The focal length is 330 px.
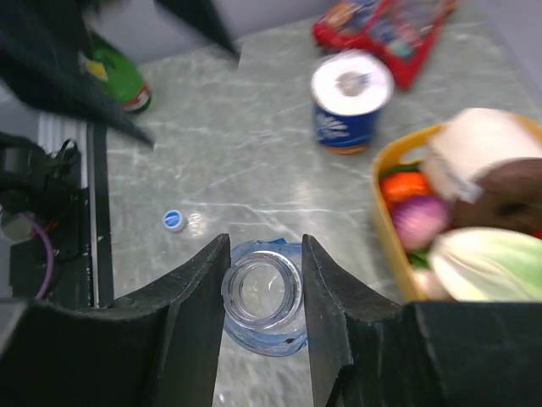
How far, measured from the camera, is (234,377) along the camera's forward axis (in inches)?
16.82

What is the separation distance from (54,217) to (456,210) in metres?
0.567

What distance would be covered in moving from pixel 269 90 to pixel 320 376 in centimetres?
56.4

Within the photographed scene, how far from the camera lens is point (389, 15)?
0.547 meters

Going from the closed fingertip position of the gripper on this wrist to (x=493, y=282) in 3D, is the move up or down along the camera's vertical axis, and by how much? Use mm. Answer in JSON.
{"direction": "down", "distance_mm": 56}

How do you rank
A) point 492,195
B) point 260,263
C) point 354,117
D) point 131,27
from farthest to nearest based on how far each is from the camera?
point 131,27 > point 354,117 > point 492,195 > point 260,263

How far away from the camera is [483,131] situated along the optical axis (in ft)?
1.164

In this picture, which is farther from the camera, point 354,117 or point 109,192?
point 109,192

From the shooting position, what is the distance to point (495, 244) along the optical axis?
0.311 m

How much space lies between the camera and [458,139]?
366mm

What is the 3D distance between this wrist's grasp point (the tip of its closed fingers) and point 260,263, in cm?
2.0

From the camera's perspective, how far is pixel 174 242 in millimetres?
503

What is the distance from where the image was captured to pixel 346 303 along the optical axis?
7.4cm

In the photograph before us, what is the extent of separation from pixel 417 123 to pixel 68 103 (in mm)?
499

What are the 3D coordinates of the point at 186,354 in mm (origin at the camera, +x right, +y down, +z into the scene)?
(-22, 37, 79)

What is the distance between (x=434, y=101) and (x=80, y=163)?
0.608m

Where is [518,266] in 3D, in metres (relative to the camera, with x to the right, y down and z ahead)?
(0.217, 0.058, 0.296)

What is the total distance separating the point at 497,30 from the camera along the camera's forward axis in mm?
579

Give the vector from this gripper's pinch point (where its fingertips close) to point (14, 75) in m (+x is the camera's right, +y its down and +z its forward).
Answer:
(-0.121, -0.079, 0.010)

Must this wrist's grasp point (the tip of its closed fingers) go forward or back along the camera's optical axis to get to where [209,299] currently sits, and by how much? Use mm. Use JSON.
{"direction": "back", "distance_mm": 47}

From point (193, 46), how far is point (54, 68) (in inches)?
22.61

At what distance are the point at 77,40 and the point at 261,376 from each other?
1.329ft

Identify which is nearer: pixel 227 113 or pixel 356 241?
pixel 356 241

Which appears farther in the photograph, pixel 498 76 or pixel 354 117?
pixel 498 76

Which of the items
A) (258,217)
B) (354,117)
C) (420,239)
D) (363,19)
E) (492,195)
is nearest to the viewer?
(492,195)

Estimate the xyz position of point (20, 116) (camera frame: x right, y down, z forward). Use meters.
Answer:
(-0.490, -0.162, 0.629)

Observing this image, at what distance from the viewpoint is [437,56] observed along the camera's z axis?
57.8 centimetres
